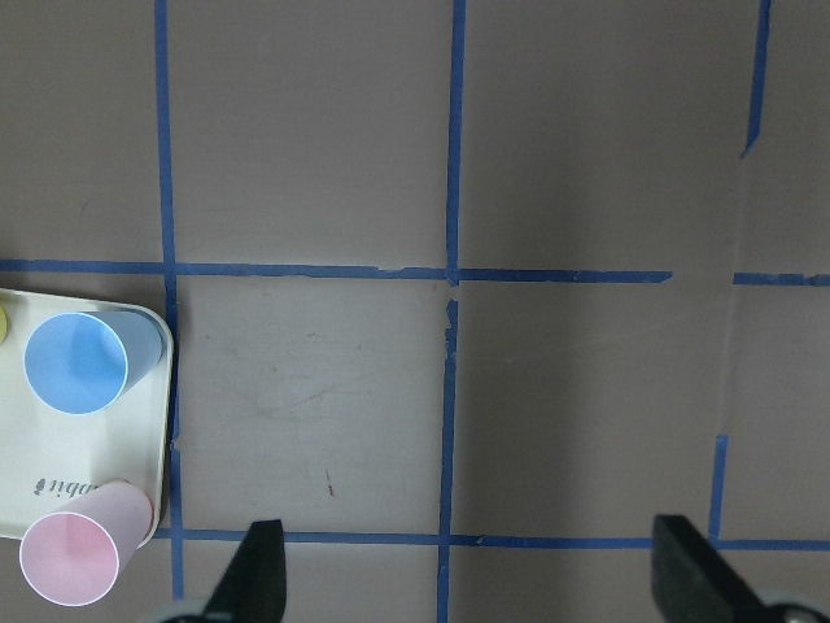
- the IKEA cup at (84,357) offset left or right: 28.7 centimeters left
